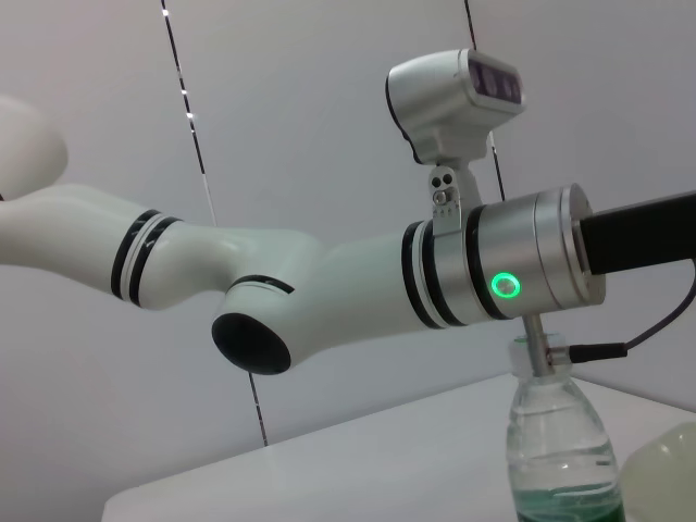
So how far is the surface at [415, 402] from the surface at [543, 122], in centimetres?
40.6 cm.

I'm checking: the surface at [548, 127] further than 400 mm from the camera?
Yes.

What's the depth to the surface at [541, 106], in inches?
31.2 in.

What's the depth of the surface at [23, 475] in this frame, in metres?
0.798 m.

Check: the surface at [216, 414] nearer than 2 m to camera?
Yes.

